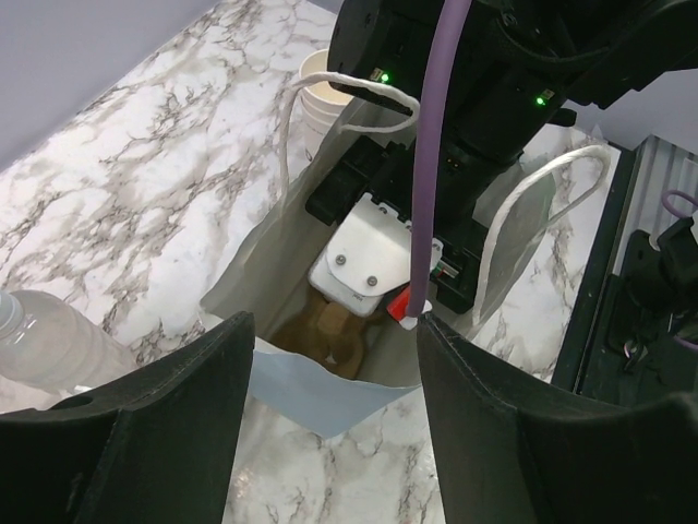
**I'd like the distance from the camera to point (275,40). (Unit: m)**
0.695 metres

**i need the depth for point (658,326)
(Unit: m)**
0.538 metres

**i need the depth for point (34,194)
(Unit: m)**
0.518 metres

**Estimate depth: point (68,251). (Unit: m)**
0.492 metres

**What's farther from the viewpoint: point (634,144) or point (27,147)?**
point (634,144)

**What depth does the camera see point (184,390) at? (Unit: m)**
0.088 metres

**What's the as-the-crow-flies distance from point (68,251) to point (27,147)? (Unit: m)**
0.172 metres

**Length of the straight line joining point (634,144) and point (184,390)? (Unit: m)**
0.848 metres

